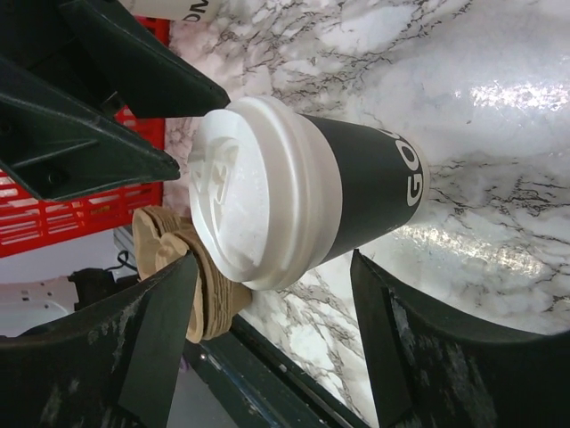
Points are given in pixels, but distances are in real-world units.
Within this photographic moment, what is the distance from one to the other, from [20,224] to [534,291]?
0.533m

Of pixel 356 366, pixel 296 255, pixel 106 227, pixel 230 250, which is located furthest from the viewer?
pixel 106 227

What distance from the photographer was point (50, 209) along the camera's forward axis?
0.455 metres

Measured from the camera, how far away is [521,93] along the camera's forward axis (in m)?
0.170

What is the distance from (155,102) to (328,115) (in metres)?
0.130

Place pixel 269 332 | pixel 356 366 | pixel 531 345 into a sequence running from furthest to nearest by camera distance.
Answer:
pixel 269 332 > pixel 356 366 > pixel 531 345

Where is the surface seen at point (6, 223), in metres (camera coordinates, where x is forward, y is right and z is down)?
(0.425, -0.346, 0.009)

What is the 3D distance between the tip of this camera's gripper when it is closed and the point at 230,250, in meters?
0.023

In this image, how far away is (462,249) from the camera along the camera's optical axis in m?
0.202

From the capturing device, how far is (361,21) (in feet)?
0.771

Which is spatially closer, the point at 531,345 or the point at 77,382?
the point at 531,345

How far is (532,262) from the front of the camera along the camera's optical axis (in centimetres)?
17.5

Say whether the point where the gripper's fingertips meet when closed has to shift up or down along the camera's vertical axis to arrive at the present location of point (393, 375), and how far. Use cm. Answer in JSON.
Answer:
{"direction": "down", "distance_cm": 2.2}

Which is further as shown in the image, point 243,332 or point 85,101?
point 243,332

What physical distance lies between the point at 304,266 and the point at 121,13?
151 mm

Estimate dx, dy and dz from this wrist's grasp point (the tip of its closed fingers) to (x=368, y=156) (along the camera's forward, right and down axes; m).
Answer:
(0.017, 0.044, -0.048)

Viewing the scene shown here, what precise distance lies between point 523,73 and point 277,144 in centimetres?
13.1

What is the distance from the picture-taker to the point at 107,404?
7.5cm

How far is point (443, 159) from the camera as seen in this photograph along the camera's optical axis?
8.04 inches

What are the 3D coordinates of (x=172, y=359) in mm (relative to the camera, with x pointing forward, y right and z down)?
(116, -38, 48)

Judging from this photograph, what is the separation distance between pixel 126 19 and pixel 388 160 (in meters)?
0.148

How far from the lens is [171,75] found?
17.4cm

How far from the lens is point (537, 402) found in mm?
43

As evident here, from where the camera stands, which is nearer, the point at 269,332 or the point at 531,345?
the point at 531,345

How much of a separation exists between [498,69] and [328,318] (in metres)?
0.216

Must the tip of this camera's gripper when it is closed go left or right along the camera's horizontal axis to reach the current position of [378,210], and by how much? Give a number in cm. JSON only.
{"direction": "right", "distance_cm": 5.0}

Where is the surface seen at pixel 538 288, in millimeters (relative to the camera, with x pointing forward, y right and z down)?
(175, 127, 37)
